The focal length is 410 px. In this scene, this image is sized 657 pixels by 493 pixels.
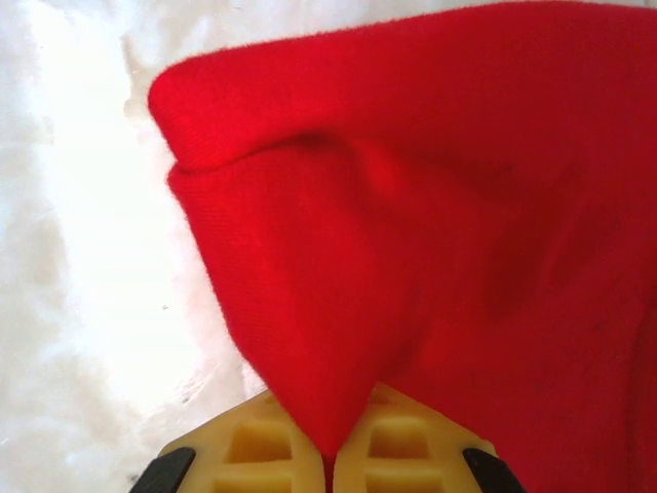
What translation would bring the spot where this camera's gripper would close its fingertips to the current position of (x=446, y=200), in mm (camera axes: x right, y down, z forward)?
(34, -50, 27)

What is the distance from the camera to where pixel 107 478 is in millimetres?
150

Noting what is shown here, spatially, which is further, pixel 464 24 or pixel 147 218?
pixel 147 218

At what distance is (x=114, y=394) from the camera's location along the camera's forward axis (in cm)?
14.6

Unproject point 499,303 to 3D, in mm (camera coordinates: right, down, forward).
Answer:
(61, 19, 143)

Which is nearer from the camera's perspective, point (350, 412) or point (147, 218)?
point (350, 412)

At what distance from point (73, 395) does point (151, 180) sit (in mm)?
83

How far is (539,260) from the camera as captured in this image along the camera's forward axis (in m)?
0.142

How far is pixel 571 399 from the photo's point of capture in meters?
0.153

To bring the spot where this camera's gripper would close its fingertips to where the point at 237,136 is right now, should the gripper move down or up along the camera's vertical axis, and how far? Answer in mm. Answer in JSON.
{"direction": "up", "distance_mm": 52}

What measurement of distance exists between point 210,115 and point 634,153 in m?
0.151

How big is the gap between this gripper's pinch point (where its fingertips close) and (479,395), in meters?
0.076

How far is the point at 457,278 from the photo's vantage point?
0.134m

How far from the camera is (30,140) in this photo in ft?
0.433

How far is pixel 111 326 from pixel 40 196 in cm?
5.0

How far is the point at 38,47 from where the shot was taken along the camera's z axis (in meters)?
0.128

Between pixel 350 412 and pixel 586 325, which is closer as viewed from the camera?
pixel 350 412

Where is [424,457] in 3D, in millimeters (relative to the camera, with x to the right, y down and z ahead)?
(16, 33, 65)

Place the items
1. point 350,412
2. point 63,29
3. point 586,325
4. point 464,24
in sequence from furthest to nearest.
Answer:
point 586,325 > point 63,29 > point 464,24 > point 350,412

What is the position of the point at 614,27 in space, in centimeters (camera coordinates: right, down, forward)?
(9.1, -7.1, 12.7)

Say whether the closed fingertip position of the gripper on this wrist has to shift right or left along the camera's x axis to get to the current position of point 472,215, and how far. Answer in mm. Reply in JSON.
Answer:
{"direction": "right", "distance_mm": 45}

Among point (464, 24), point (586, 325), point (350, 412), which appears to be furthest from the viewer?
point (586, 325)

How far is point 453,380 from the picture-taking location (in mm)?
142

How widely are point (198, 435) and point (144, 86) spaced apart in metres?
0.114

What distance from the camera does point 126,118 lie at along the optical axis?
0.133 metres

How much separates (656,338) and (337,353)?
0.497 feet

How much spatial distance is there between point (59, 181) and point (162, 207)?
35mm
